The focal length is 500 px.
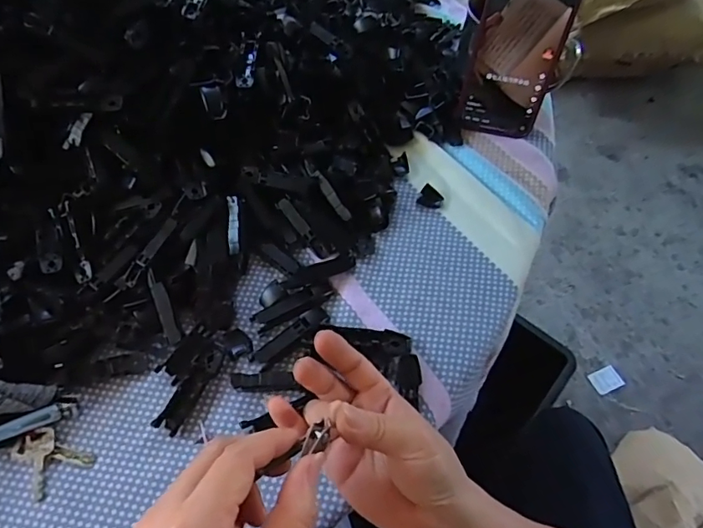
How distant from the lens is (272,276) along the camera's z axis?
423 mm

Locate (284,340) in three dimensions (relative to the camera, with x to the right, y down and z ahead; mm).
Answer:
(-51, 58, 382)

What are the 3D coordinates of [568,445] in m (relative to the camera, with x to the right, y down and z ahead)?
(0.274, 0.229, 0.648)

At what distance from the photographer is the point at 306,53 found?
0.47 metres

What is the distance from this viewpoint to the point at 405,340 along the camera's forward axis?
38.9 cm

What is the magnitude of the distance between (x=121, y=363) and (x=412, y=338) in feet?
0.72

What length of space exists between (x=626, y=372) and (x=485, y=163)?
3.366 feet

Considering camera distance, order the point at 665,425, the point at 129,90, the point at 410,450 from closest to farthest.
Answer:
the point at 410,450 < the point at 129,90 < the point at 665,425

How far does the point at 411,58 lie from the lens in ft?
1.72

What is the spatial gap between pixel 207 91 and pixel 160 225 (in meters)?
0.12

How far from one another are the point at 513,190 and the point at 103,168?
36.2cm

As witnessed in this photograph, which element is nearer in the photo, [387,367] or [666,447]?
[387,367]

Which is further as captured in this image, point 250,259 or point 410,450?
point 250,259

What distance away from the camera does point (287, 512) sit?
23.3 cm

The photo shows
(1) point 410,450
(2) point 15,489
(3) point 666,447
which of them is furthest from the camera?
(3) point 666,447

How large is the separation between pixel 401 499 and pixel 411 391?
0.09m

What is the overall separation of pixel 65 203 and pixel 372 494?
320 millimetres

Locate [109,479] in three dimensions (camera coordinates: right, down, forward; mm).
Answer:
(-162, 144, 341)

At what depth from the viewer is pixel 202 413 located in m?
0.36

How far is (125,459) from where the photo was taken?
34.8 centimetres

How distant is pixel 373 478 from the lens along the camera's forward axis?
0.30m

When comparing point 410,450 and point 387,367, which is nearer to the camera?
point 410,450

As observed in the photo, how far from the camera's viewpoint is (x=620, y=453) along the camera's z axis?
112.8 cm
